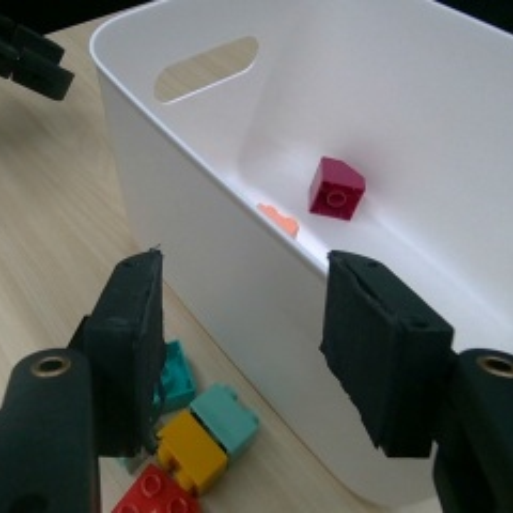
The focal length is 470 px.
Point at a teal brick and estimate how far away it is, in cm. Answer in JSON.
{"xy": [225, 417], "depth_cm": 23.0}
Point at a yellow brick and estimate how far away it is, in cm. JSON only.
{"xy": [191, 449], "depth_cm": 21.9}
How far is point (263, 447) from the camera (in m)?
0.251
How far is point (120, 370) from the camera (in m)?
0.073
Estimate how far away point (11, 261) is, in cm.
32.4
